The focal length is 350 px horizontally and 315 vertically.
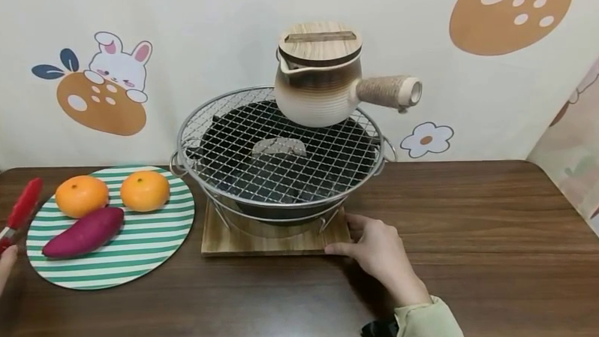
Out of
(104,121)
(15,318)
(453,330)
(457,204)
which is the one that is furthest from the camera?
(457,204)

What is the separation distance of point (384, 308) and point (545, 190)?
394 mm

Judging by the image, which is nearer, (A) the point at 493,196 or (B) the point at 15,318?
(B) the point at 15,318

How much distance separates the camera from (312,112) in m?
0.44

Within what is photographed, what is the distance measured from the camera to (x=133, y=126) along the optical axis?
0.53 metres

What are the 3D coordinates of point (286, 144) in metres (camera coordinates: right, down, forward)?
(-0.018, -0.035, 0.449)

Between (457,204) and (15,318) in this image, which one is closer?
(15,318)

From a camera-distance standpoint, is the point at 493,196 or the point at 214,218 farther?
the point at 493,196

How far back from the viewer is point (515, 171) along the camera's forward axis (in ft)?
2.24

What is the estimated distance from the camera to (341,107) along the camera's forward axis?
0.44m

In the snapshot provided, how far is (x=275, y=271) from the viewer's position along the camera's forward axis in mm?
495

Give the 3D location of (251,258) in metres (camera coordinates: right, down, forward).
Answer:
(-0.070, 0.143, 0.496)

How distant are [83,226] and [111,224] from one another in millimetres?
37

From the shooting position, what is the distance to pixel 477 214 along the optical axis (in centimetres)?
59.7

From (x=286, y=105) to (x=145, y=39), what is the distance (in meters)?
0.21

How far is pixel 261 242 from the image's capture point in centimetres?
49.6

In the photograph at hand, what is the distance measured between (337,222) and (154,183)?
289 mm

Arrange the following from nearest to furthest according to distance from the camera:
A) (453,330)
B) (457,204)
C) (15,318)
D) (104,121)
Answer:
(453,330) < (15,318) < (104,121) < (457,204)

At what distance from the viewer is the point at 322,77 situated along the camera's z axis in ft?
1.40

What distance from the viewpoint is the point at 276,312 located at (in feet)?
1.49

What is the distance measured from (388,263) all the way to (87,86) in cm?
48.3

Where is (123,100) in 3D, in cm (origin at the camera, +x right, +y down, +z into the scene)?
(-26.0, -11.1, 48.9)

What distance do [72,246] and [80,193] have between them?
94mm
